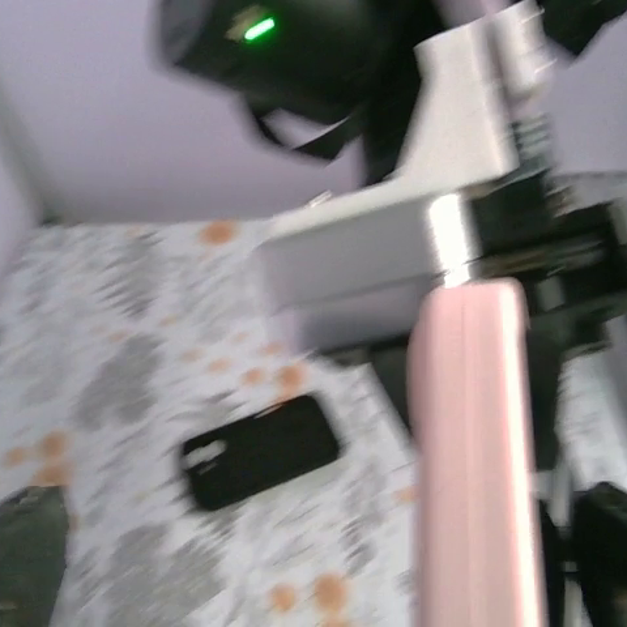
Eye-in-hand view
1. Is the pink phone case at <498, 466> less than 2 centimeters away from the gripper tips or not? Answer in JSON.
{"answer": false}
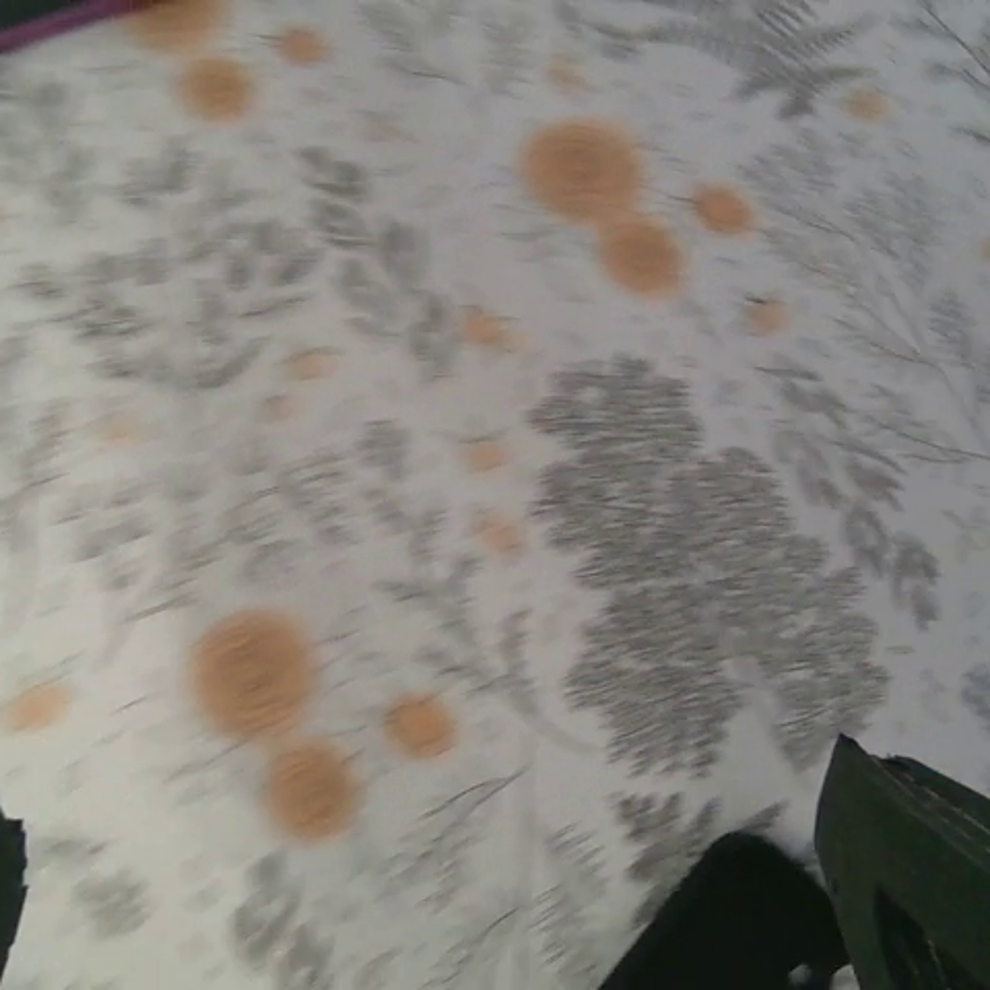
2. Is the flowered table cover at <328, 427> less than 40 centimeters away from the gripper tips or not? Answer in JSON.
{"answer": true}
